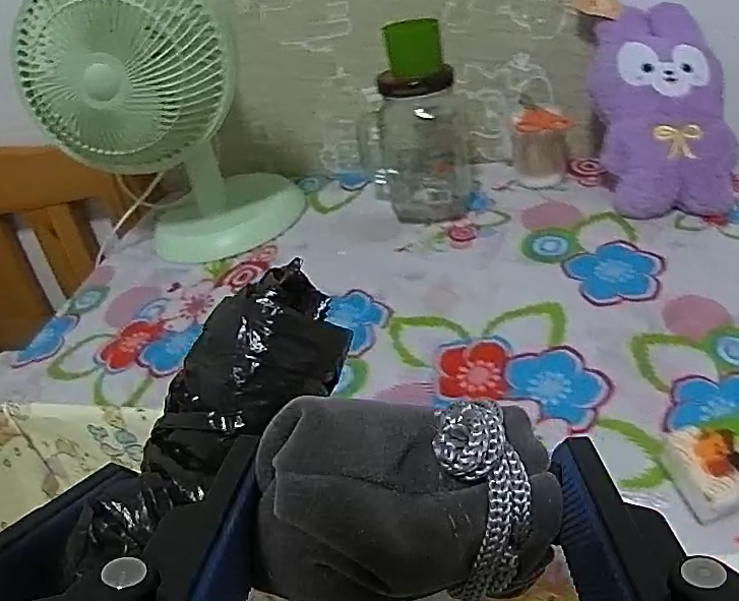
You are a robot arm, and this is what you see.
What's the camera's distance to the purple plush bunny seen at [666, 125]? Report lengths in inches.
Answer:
19.9 in
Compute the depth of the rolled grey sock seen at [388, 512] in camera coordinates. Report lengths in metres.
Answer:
0.094 m
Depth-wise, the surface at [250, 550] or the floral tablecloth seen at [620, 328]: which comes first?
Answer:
the surface at [250, 550]
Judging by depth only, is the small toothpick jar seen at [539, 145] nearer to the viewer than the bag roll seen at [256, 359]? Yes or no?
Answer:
no
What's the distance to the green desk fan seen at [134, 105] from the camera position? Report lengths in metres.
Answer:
0.489 m
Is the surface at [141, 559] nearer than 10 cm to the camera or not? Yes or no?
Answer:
yes
